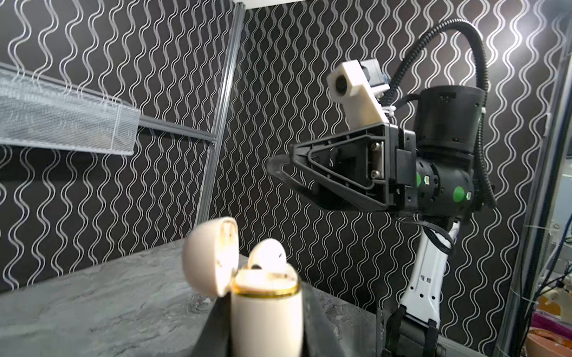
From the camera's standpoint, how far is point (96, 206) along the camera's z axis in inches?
24.87

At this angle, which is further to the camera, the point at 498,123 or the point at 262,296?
the point at 498,123

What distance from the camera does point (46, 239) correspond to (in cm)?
54.0

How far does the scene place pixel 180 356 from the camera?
437 mm

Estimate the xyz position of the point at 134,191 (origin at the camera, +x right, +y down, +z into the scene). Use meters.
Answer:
(-0.489, 0.038, 0.728)

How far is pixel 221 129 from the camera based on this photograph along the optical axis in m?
1.005

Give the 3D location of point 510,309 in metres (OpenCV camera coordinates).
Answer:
(0.558, 0.304, 0.652)

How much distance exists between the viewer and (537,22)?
63.5cm

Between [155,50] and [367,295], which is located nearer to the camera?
[155,50]

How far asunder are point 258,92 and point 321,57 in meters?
0.278

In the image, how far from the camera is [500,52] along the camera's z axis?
2.171 ft

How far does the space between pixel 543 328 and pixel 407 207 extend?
2.972 ft

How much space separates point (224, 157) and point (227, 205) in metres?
0.195

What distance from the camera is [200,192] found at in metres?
1.016

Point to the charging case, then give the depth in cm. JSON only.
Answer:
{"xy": [267, 331], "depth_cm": 6.6}

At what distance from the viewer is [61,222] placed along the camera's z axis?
56.2 centimetres

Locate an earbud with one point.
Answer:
(268, 257)

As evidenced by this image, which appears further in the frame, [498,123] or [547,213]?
[498,123]

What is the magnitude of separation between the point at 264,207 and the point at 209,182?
28.3 cm
